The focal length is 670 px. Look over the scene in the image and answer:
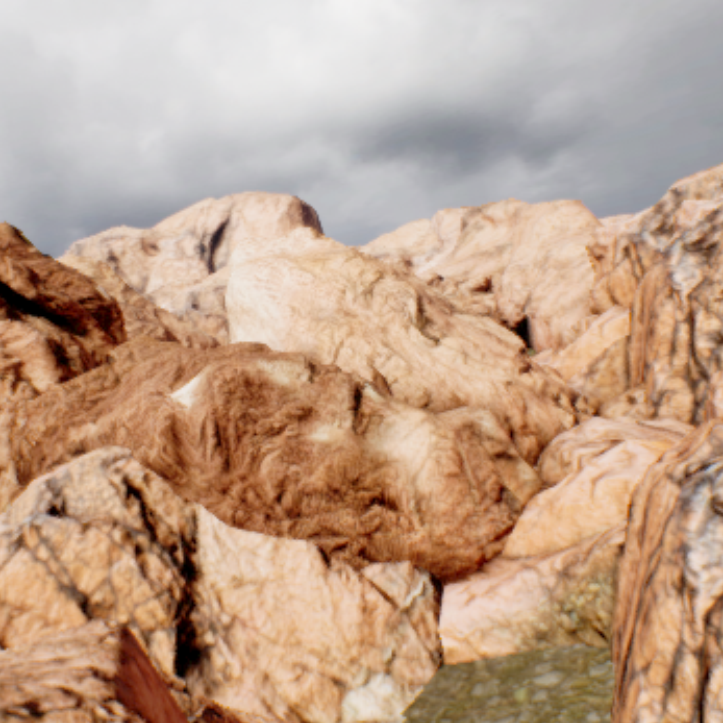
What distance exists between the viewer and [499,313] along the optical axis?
79.7 metres

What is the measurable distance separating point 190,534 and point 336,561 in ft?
20.8

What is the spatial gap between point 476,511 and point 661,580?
12431 millimetres

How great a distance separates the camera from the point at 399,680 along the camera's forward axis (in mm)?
26673

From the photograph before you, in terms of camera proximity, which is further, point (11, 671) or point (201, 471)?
point (201, 471)

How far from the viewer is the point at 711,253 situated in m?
41.7

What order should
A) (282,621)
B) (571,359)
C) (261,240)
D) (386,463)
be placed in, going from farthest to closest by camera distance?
1. (571,359)
2. (261,240)
3. (386,463)
4. (282,621)

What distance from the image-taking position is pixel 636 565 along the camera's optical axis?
23793 millimetres

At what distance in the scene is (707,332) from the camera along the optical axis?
38161 millimetres

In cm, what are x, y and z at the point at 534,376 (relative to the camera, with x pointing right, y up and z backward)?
(1029, -64, -4214)

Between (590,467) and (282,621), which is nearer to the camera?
(282,621)

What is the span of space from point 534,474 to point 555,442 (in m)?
2.59

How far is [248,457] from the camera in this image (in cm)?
2960

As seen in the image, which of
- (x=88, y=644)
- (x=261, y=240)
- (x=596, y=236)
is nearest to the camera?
(x=88, y=644)

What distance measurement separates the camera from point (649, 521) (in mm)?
22996

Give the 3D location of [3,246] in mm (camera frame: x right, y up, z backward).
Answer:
(-27907, 8902, -48681)

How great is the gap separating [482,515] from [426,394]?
7.44m

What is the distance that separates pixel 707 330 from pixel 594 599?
61.7ft

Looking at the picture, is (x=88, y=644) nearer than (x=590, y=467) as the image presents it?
Yes

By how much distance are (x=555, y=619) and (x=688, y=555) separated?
9.59m

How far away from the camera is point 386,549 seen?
30.6 meters

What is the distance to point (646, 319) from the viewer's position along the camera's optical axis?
4632cm

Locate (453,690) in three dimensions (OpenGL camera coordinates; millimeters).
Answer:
(3099, -11583, -25929)
